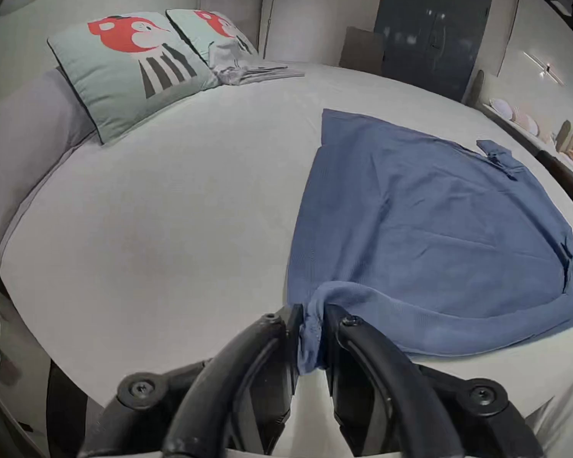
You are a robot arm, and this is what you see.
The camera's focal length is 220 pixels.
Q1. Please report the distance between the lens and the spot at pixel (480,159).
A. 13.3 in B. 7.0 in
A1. A. 13.3 in

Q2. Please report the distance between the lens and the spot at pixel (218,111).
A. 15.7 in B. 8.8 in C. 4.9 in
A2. A. 15.7 in

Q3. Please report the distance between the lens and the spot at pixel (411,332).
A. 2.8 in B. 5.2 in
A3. B. 5.2 in

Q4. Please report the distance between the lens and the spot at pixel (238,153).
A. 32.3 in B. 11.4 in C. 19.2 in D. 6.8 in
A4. B. 11.4 in

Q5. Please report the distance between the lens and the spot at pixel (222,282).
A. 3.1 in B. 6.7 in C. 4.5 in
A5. B. 6.7 in

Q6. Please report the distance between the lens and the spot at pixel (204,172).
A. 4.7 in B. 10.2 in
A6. B. 10.2 in

